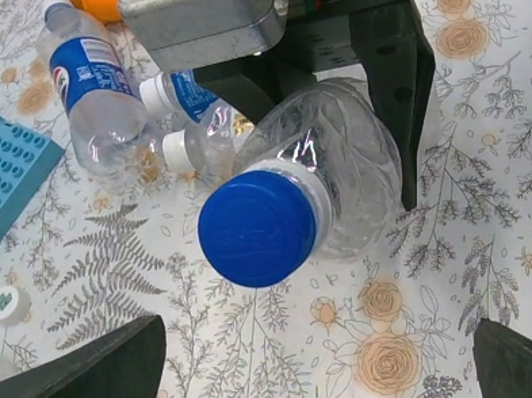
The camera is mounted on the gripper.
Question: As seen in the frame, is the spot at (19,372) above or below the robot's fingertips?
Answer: In the frame, the spot at (19,372) is below the robot's fingertips.

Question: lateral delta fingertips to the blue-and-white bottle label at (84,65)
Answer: 19.3 centimetres left, roughly.

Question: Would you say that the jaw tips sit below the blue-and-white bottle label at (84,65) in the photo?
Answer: Yes.

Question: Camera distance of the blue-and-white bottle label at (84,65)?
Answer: That's 42.1 centimetres.

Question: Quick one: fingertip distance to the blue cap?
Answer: 3.5 centimetres in a straight line.

